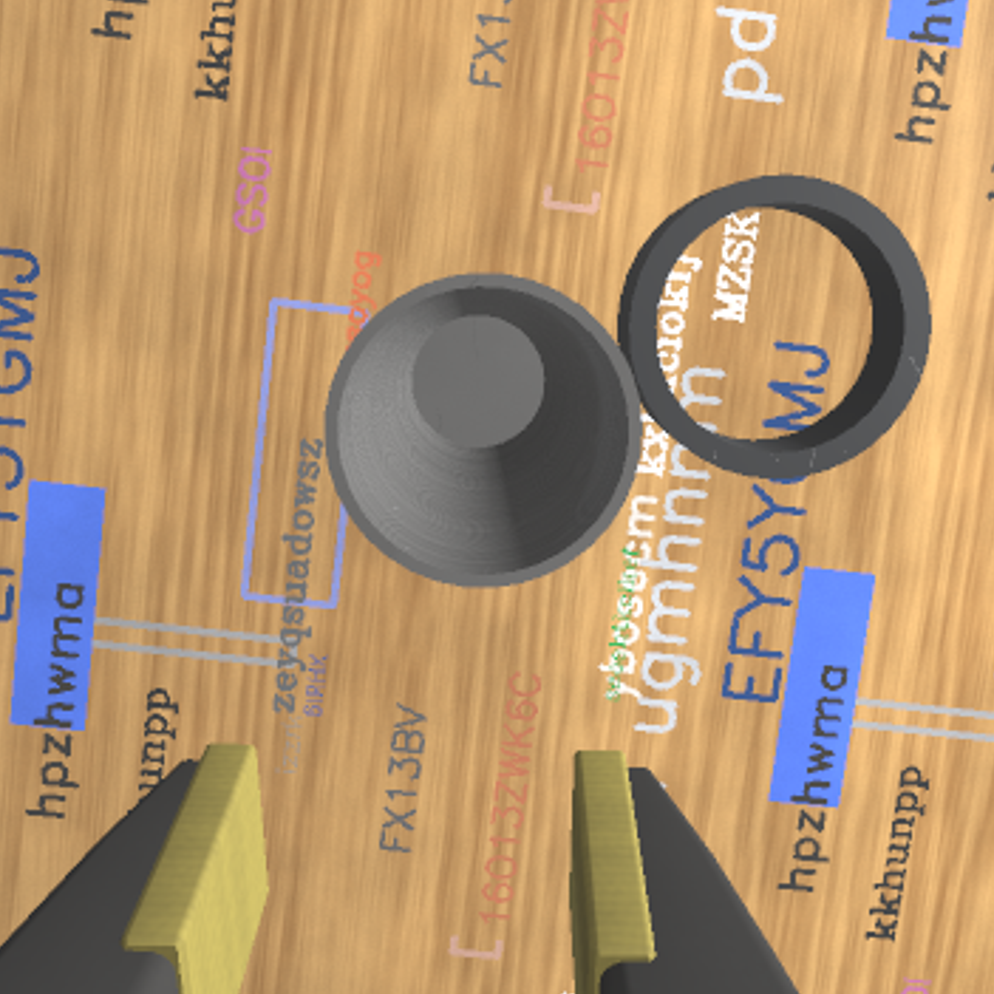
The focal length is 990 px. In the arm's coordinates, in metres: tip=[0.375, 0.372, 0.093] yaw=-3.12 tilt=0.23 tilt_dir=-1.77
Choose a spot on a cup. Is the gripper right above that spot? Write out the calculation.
Cup: pixel (482, 429)
Spot straight below the gripper: (447, 484)
Offset right in the picture ≈ 0.011 m
Offset up in the picture ≈ 0.009 m
Picture right, in the arm's axes = (cos(yaw), sin(yaw)) = (cos(-3.12), sin(-3.12)) = (-1.000, -0.022)
Picture up, in the arm's axes = (-sin(yaw), cos(yaw)) = (0.022, -1.000)
Move = offset right × picture right + offset up × picture up = 0.011 × (-1.000, -0.022) + 0.009 × (0.022, -1.000) = (-0.011, -0.009) m
New position = tip + move = (0.375, 0.372) + (-0.011, -0.009) = (0.364, 0.363) m
Length of the move = √((-0.011)² + (-0.009)²) = 0.014 m
Lined up (within 0.02 m)? 0.014 < 0.02, so yes
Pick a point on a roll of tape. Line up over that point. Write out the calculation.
Roll of tape: pixel (884, 352)
Spot straight below the gripper: (447, 484)
Offset right in the picture ≈ 0.138 m
Offset up in the picture ≈ 0.035 m
Picture right, in the arm's axes = (cos(yaw), sin(yaw)) = (cos(-3.12), sin(-3.12)) = (-1.000, -0.022)
Picture up, in the arm's axes = (-sin(yaw), cos(yaw)) = (0.022, -1.000)
Move = offset right × picture right + offset up × picture up = 0.138 × (-1.000, -0.022) + 0.035 × (0.022, -1.000) = (-0.137, -0.038) m
New position = tip + move = (0.375, 0.372) + (-0.137, -0.038) = (0.238, 0.334) m
Length of the move = √((-0.137)² + (-0.038)²) = 0.142 m
Lined up to begin with (within 0.02 m)? 0.142 ≥ 0.02, so no
